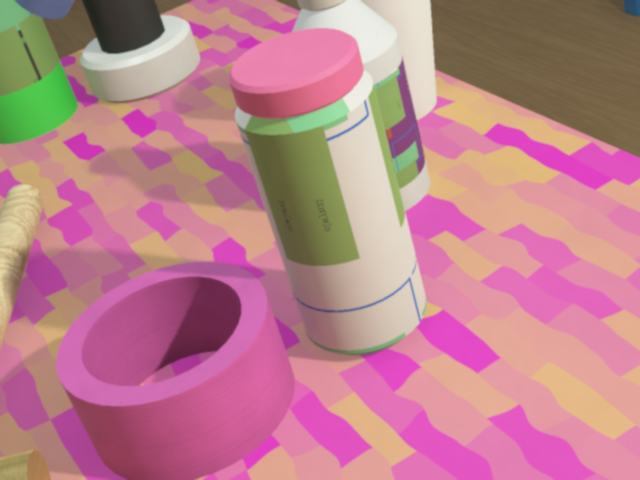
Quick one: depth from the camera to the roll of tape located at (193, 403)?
about 43.9 cm

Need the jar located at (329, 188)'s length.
about 15.1 cm

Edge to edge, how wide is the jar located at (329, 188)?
about 5.9 cm

